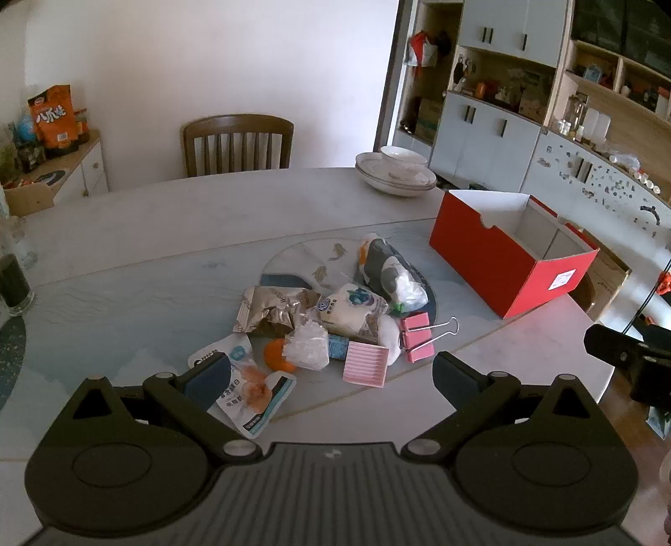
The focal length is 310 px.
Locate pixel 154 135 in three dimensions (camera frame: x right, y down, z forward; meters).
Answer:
(-0.721, -0.591, 1.032)

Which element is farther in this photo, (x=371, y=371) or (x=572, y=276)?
(x=572, y=276)

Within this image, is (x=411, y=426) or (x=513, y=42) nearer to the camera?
(x=411, y=426)

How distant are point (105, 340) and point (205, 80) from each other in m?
1.127

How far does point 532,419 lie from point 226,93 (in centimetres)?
136.3

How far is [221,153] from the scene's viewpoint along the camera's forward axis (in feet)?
3.918

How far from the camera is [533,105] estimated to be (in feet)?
5.649

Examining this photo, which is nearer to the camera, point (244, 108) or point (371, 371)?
point (371, 371)

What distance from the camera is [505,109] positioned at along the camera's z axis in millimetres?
1858

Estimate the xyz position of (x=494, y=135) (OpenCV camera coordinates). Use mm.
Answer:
(1260, -1127, 2016)

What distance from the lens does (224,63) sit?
38.27 inches

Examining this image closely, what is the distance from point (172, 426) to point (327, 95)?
57.78 inches

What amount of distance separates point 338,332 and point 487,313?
245 mm

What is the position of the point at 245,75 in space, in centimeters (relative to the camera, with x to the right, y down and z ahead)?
(-35.0, -83.1, 104.5)

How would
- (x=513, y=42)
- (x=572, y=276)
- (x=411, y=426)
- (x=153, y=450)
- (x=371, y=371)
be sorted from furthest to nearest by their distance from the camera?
(x=513, y=42) > (x=572, y=276) > (x=371, y=371) > (x=411, y=426) > (x=153, y=450)

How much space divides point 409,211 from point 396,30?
3066mm

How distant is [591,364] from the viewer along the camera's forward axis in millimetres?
359

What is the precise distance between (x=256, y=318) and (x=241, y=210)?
0.303 meters

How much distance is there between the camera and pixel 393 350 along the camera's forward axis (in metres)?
0.324

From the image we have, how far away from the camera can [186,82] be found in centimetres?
95.3

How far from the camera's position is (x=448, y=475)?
50mm

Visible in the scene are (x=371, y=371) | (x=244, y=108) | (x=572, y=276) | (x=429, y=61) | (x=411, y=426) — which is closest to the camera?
(x=411, y=426)

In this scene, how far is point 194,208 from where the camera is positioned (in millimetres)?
550
